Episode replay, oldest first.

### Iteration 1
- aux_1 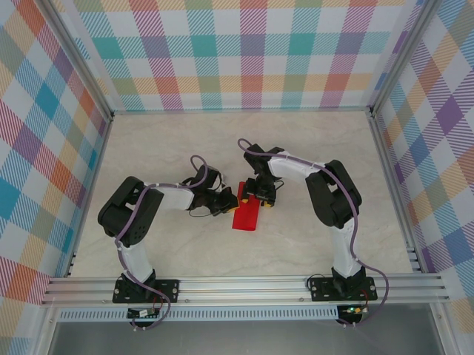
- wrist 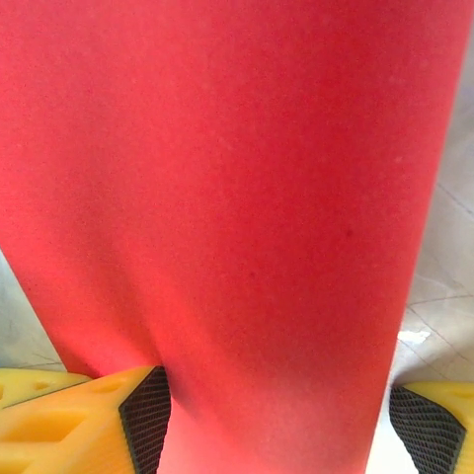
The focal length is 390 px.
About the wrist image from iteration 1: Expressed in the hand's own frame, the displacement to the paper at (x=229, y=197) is 1.0 cm to the left, 5.1 cm up and 0.9 cm back.

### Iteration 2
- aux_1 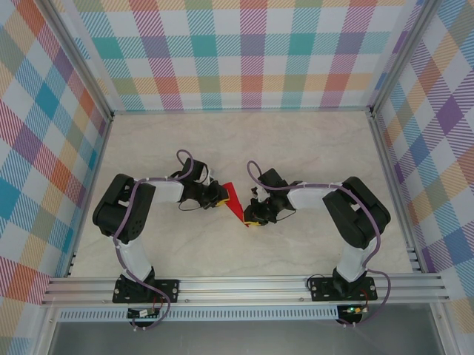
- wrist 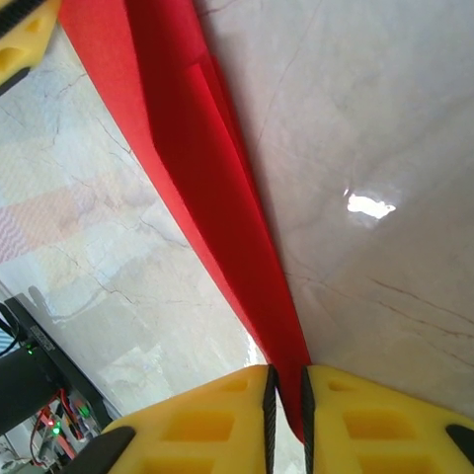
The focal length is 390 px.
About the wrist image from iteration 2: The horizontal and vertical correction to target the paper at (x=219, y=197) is 1.4 cm to the left and 4.6 cm up.
